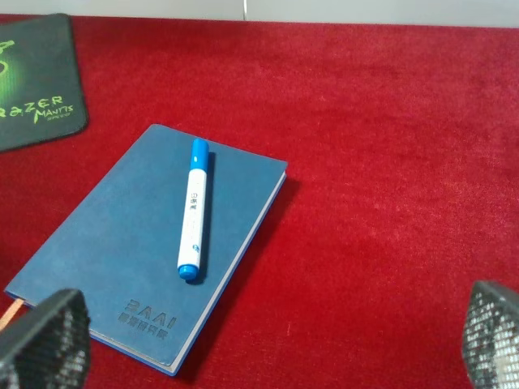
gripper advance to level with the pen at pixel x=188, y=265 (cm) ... 22.7
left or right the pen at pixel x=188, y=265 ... left
